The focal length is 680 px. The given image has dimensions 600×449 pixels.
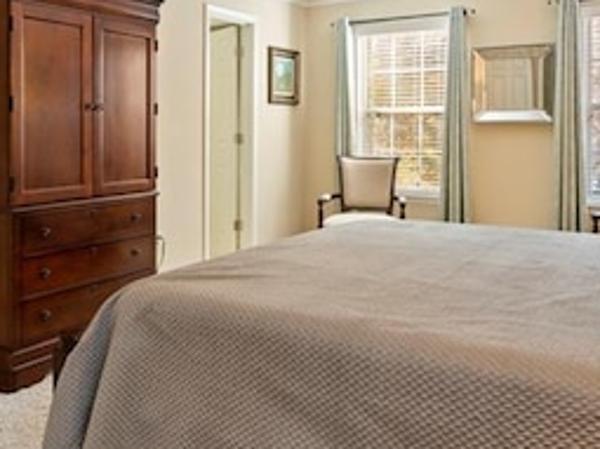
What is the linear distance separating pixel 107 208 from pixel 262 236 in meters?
2.54

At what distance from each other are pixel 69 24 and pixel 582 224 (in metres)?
3.96

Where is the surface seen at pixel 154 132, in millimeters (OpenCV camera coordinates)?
(-866, -545, 3869)

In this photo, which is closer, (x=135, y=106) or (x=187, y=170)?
(x=135, y=106)

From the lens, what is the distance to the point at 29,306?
10.2ft

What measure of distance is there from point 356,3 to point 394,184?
172 cm

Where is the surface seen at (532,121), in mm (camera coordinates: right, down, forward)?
(1751, -823, 5405)

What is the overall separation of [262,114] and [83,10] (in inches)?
105

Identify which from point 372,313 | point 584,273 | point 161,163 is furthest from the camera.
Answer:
point 161,163

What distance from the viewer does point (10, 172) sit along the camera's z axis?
9.73ft

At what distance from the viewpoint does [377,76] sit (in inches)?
240

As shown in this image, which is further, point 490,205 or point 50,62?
point 490,205

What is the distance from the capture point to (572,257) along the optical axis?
8.75ft

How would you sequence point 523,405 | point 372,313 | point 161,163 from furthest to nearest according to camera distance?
1. point 161,163
2. point 372,313
3. point 523,405

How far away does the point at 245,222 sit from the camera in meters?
5.79

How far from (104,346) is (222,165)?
12.7ft

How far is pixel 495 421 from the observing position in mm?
1524

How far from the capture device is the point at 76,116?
328cm

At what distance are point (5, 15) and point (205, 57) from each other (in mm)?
2231

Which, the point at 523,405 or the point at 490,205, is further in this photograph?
the point at 490,205

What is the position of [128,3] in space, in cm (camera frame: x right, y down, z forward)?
(-95, -122, 352)

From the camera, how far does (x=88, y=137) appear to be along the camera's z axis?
337 cm

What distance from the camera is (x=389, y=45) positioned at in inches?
237
